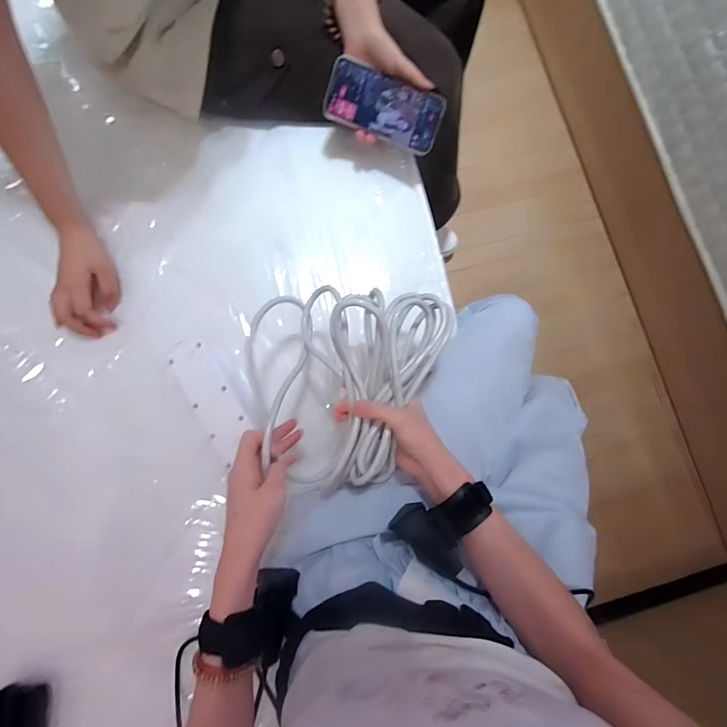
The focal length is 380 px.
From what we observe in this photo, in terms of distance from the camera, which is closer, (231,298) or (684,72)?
(231,298)

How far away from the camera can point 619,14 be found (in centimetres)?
85.3

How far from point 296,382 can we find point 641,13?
1094 mm

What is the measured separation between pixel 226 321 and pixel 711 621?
147.3 cm

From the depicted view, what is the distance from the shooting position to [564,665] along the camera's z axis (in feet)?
1.004

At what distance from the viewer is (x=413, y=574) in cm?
36.2

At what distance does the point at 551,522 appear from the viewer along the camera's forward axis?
427mm

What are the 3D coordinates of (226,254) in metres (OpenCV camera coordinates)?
(-0.189, -0.150, 0.517)

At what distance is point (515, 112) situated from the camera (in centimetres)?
137.4

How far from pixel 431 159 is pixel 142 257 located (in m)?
0.516

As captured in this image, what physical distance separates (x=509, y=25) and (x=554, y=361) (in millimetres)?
1127

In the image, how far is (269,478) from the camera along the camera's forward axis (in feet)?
1.150

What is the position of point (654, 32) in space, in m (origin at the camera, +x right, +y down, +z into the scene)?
(0.618, -0.704, 0.800)

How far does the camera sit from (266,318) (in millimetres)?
498

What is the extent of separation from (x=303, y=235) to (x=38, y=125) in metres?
0.294

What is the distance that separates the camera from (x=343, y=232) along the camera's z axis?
525mm

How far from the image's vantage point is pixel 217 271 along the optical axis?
0.517 m

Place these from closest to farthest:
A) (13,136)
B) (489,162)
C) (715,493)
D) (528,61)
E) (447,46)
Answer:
(13,136), (447,46), (715,493), (528,61), (489,162)

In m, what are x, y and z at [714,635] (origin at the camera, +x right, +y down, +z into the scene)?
(0.959, 0.743, 1.028)

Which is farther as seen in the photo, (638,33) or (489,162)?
(489,162)

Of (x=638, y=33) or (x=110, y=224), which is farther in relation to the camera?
(x=638, y=33)

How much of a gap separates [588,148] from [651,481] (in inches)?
36.48

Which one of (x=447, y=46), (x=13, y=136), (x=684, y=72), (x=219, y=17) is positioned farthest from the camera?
(x=684, y=72)
